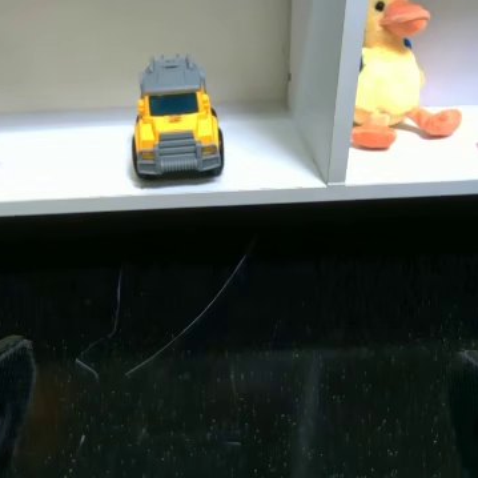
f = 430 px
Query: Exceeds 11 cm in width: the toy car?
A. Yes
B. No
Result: B
